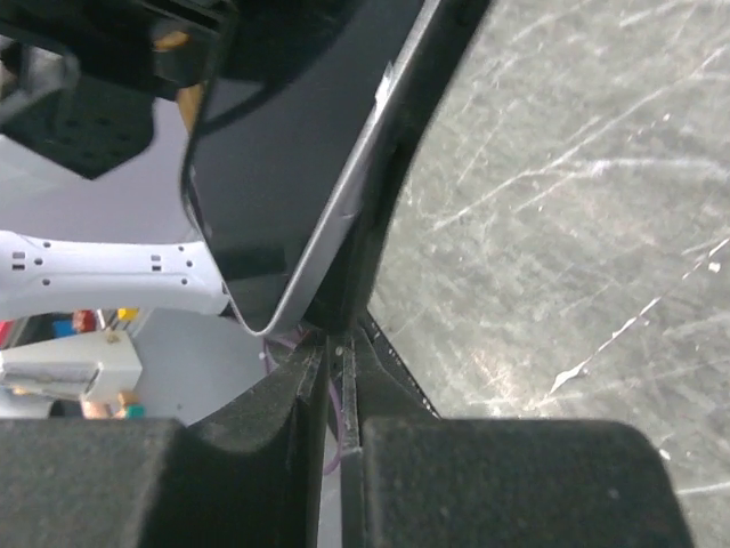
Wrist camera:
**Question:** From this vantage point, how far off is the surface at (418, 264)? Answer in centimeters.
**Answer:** 52.7 centimeters.

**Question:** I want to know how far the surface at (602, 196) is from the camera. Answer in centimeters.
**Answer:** 42.1 centimeters.

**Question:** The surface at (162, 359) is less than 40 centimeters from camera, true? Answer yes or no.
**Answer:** No.

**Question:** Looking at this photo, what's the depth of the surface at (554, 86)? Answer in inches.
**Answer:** 18.3 inches.

